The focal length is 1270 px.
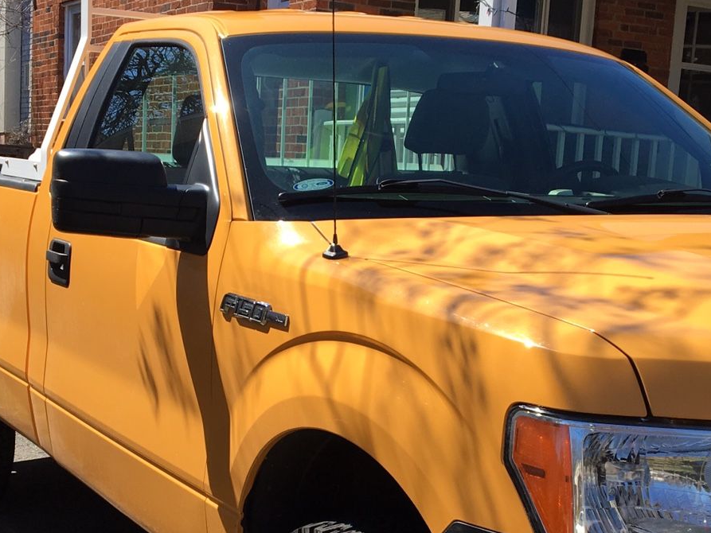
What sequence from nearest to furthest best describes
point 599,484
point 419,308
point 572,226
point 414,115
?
point 599,484 < point 419,308 < point 572,226 < point 414,115

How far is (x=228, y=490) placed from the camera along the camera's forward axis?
312cm

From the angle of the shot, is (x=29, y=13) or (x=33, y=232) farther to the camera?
(x=29, y=13)

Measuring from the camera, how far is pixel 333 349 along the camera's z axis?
105 inches

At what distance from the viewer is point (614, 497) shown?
6.68 ft

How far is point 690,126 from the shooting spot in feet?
13.6

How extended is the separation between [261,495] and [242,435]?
0.50 ft

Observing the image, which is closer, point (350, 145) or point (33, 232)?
point (350, 145)

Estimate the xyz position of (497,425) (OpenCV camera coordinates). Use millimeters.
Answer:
(241, 270, 2143)

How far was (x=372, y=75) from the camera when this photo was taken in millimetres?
3819

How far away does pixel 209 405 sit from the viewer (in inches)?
126

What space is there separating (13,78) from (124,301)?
20.6 meters

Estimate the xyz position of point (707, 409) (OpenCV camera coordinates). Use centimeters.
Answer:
(56, 23, 203)

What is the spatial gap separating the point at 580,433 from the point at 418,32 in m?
2.24

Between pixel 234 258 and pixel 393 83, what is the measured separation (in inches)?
37.3

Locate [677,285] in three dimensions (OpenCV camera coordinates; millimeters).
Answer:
(604, 38, 2398)

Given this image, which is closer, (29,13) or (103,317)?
(103,317)

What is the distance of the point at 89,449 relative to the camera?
3.99 m

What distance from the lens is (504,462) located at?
2.13 meters

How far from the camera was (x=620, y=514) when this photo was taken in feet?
6.66

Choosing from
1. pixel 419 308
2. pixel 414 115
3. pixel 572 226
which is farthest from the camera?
pixel 414 115

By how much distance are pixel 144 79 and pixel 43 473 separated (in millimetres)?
3113

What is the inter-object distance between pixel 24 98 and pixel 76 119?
19788 millimetres
